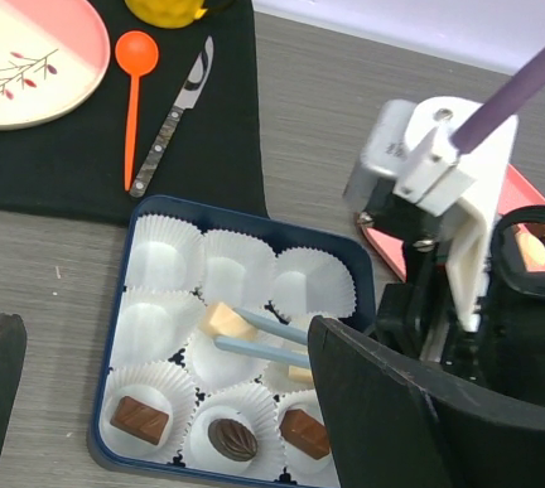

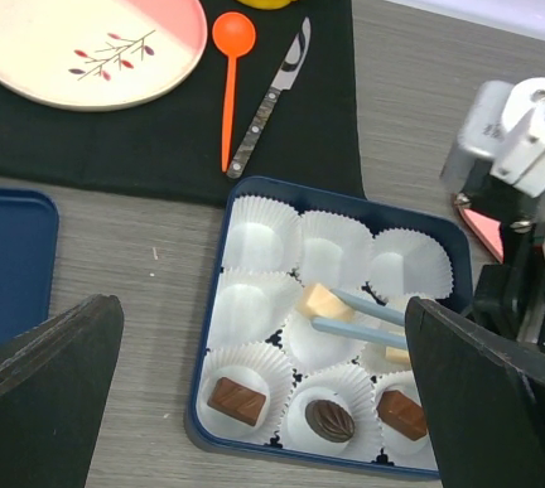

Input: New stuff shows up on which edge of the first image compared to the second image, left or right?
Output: right
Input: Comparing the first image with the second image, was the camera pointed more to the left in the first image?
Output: no
